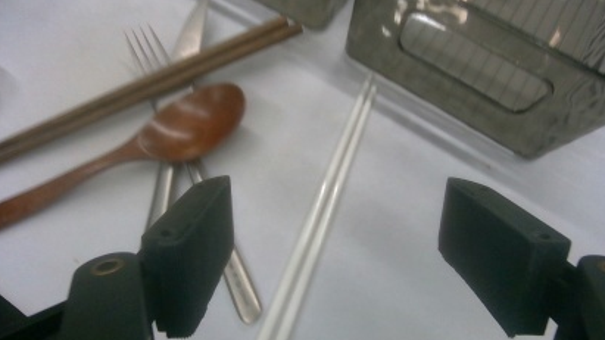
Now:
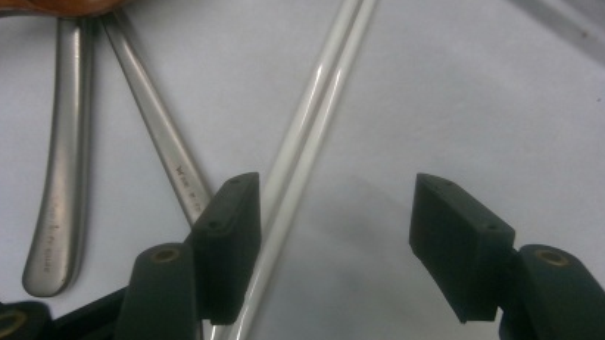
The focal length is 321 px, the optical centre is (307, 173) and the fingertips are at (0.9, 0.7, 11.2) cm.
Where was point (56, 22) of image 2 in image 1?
[159, 164]
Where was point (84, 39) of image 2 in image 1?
[175, 173]
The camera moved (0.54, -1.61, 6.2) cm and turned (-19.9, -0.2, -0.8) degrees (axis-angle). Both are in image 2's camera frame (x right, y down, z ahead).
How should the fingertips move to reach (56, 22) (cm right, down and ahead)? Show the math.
Same point in image 1: (159, 164)
Lens distortion: small
With the camera's turn undone = (159, 164) rotated by (19.9, 0.2, 0.8) degrees = (150, 44)
Shift in x = 150 - 56 = 94 px
Pixels from centre = 150 - 307 = -157 px
Depth = (focal length * move right - pixels from centre * move ahead) / shift = (321 * 0.54 - (-157) * 6.2) / 94 = (173.34 - (-973.4)) / 94 = 1146.74 / 94 = 12.2 cm
Right of the camera = (x - centre x) * depth / focal length = (56 - 307) * 12.2 / 321 = -9.5 cm
Down from the camera = (y - centre y) * depth / focal length = (22 - 173) * 12.2 / 321 = -5.7 cm
From the fingertips = (right, down, depth) - fingertips = (-9.5, -5.7, 12.2) - (0.9, 0.7, 11.2) = (-10.4, -6.4, 1.0) cm
Between the fingers? no
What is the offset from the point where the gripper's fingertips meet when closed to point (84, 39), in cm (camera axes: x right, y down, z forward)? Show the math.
Same point in image 1: (175, 173)
Lens distortion: small
With the camera's turn undone = (175, 173) rotated by (19.9, 0.2, 0.8) degrees = (169, 55)
Shift in x = 169 - 84 = 85 px
Pixels from centre = 169 - 307 = -138 px
Depth = (focal length * move right - pixels from centre * move ahead) / shift = (321 * 0.54 - (-138) * 6.2) / 85 = (173.34 - (-855.6)) / 85 = 1028.94 / 85 = 12.1 cm
Right of the camera = (x - centre x) * depth / focal length = (84 - 307) * 12.1 / 321 = -8.4 cm
Down from the camera = (y - centre y) * depth / focal length = (39 - 173) * 12.1 / 321 = -5.1 cm
From the fingertips = (right, down, depth) - fingertips = (-8.4, -5.1, 12.1) - (0.9, 0.7, 11.2) = (-9.3, -5.8, 0.9) cm
Between the fingers? no
